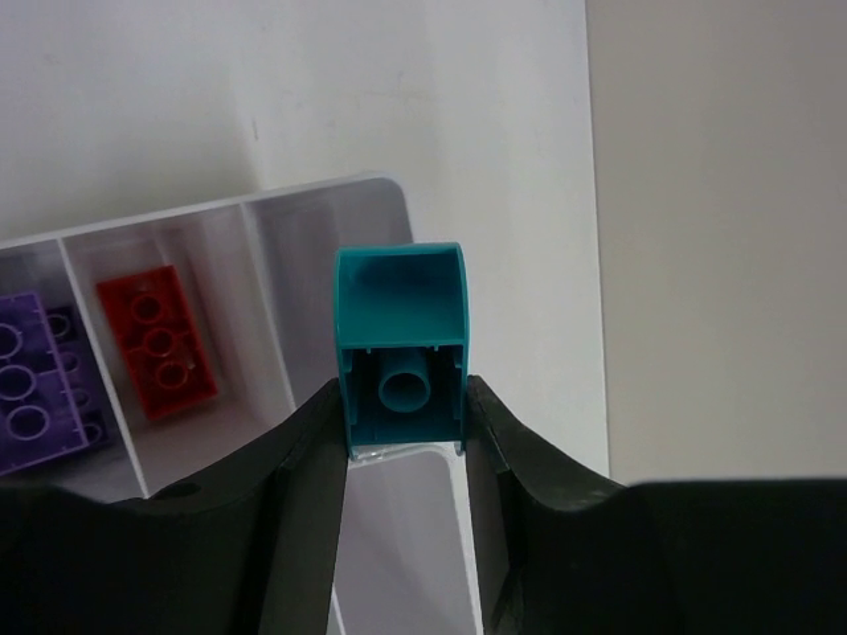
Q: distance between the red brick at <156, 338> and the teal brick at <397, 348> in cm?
approx. 15.2 centimeters

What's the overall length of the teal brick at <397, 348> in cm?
approx. 5.3 centimeters

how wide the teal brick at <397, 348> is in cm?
approx. 3.1 centimeters

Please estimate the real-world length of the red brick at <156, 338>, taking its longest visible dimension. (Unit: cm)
approx. 6.4 centimeters

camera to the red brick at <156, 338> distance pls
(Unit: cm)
approx. 23.2 centimeters

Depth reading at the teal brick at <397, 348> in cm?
approx. 13.0 centimeters

